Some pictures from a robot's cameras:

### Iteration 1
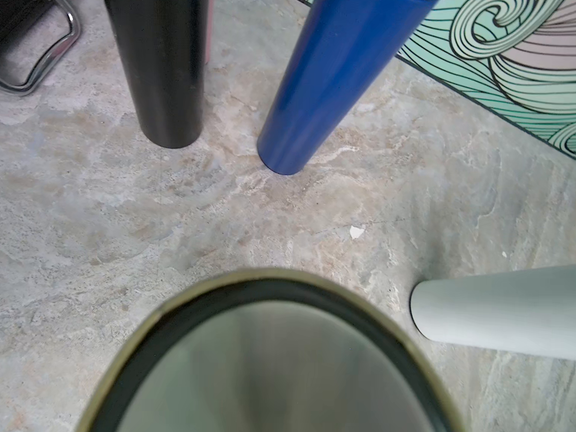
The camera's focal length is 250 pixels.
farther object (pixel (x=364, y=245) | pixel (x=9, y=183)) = pixel (x=364, y=245)
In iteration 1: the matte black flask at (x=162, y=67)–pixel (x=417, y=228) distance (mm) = 337
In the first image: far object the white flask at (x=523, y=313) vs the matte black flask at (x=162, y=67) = white flask

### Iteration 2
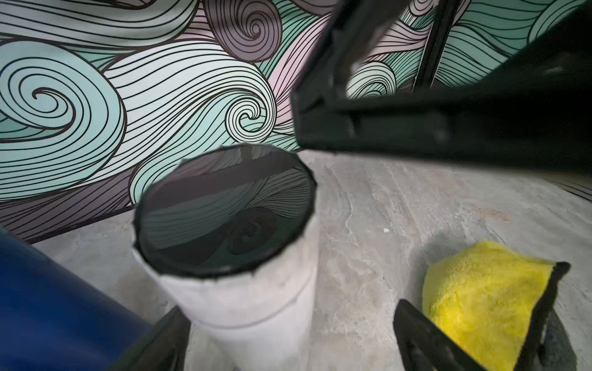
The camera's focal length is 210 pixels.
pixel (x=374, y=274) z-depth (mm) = 281
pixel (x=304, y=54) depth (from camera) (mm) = 418
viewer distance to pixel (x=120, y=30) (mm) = 294
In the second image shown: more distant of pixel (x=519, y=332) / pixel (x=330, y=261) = pixel (x=330, y=261)
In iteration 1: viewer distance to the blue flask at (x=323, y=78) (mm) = 184
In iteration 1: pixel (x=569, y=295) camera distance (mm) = 191
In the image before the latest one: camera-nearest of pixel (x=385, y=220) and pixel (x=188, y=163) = pixel (x=188, y=163)
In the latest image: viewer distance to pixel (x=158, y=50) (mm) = 324
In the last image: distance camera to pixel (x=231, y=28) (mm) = 346
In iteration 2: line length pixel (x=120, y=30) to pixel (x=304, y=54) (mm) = 299
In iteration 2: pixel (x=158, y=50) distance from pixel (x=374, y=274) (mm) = 447
